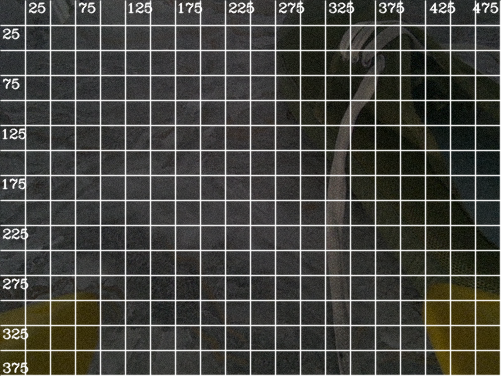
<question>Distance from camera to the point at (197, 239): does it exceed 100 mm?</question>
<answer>yes</answer>
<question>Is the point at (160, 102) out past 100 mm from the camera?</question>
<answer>yes</answer>
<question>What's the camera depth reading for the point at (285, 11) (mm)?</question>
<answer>310</answer>
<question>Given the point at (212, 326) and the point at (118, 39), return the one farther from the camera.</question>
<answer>point at (118, 39)</answer>
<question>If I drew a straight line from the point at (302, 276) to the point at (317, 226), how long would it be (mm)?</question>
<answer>29</answer>
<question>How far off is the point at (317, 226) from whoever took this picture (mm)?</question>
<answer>172</answer>
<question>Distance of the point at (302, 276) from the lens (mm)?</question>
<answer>156</answer>
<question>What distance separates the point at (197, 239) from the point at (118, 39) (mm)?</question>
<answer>230</answer>
